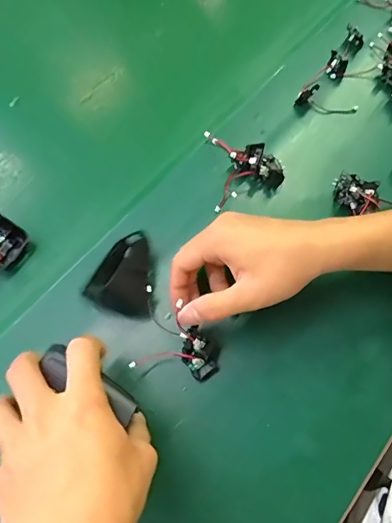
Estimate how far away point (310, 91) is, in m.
0.432
